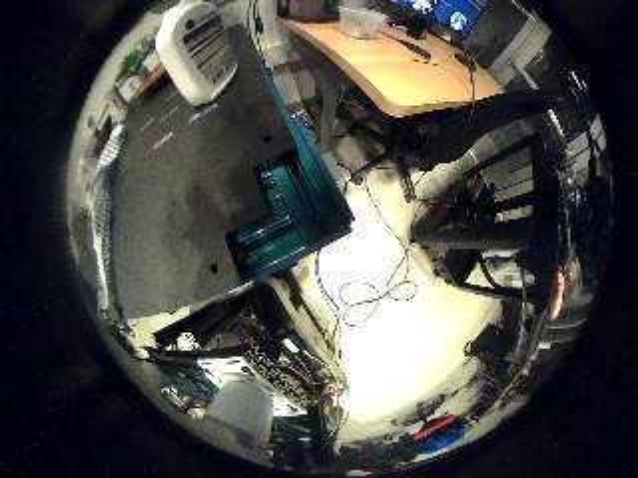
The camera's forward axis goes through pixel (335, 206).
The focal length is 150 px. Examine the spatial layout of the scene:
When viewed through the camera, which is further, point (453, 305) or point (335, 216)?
point (453, 305)

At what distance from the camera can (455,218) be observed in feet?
2.726

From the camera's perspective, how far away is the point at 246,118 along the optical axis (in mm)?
139

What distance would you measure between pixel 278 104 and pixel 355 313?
1.111 m

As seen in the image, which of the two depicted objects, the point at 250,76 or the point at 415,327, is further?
the point at 415,327

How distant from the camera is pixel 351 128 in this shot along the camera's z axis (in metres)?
1.093

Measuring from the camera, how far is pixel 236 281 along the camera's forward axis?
0.334ft

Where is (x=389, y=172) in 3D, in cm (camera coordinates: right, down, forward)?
(37.3, -22.2, 108.7)

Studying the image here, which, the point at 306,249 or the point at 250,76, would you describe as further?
the point at 250,76

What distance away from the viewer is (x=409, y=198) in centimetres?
98.4

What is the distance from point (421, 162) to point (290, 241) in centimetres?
60.5

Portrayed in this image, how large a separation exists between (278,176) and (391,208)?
0.977 m

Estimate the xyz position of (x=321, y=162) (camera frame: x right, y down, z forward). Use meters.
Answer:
(-0.018, -0.040, 0.147)

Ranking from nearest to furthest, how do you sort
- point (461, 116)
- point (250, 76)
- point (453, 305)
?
1. point (250, 76)
2. point (461, 116)
3. point (453, 305)

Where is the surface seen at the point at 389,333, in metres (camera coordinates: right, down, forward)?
(0.364, 0.971, 0.838)

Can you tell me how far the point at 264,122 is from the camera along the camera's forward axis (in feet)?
0.460

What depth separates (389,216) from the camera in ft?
3.283

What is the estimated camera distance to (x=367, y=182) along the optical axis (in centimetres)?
103.9

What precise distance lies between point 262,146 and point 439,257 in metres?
0.968

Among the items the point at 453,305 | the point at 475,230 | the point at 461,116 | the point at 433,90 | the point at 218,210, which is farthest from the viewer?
the point at 453,305

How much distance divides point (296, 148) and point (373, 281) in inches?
38.30

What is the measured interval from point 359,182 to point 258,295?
2.723ft

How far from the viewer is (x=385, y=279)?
0.897 m
